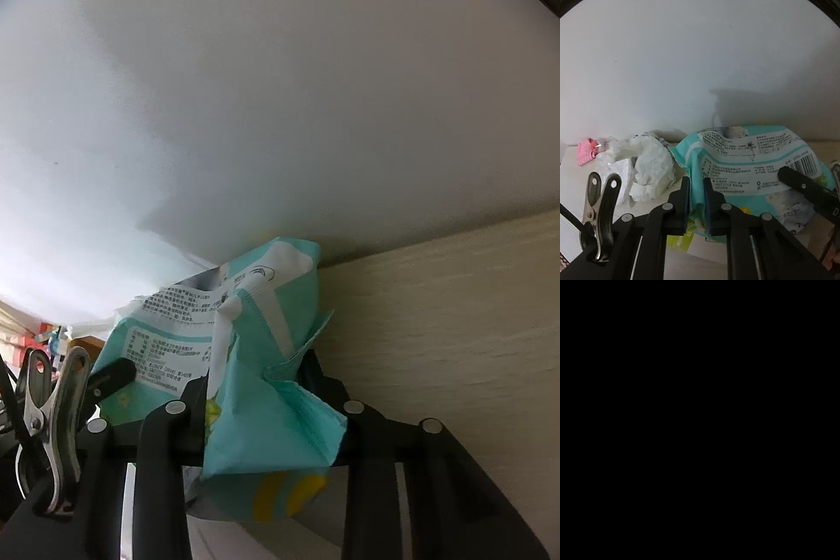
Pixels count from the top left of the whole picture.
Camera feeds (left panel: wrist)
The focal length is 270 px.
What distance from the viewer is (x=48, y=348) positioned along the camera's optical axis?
1.200 metres

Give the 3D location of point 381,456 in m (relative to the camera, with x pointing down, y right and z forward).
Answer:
(0.051, 0.031, 0.061)

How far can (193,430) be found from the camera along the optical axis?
7.6cm

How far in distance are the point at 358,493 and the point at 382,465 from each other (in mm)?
13

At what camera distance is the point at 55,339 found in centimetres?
122.0

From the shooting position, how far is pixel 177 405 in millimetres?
82

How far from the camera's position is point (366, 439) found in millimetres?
69

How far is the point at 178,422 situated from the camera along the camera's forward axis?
7.5cm

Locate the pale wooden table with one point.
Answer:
[481, 327]

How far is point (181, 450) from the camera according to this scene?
67 mm

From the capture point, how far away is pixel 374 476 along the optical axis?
0.054 m

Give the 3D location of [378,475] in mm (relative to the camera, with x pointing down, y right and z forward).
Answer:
(52, 28, 54)
